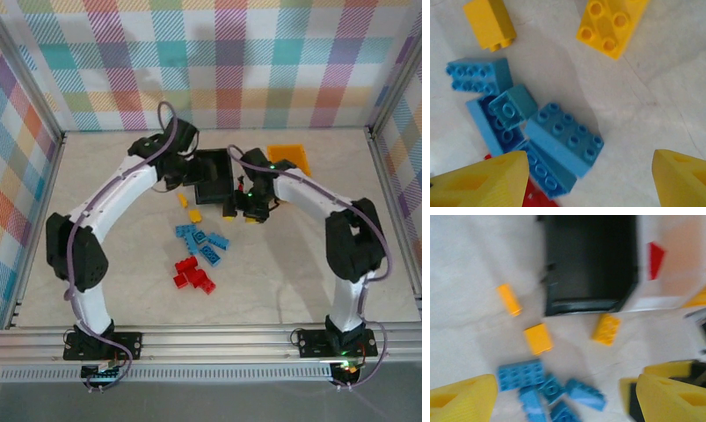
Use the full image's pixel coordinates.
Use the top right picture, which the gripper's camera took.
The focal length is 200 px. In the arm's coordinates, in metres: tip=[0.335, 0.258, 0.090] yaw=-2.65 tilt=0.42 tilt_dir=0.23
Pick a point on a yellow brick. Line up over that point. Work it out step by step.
Yellow brick: pixel (616, 9)
Spot straight below the gripper: (626, 99)
Offset right in the picture ≈ -0.004 m
Offset up in the picture ≈ 0.065 m
Picture right, in the arm's axes = (cos(yaw), sin(yaw)) = (cos(-2.65), sin(-2.65)) = (-0.882, -0.472)
Picture up, in the arm's axes = (-sin(yaw), cos(yaw)) = (0.472, -0.882)
Move = offset right × picture right + offset up × picture up = -0.004 × (-0.882, -0.472) + 0.065 × (0.472, -0.882) = (0.034, -0.055) m
Target = tip + move = (0.335, 0.258) + (0.034, -0.055) = (0.369, 0.203) m
Length of the move = √(0.034² + (-0.055)²) = 0.065 m
Lined up to begin with (within 0.02 m)? 0.065 ≥ 0.02, so no
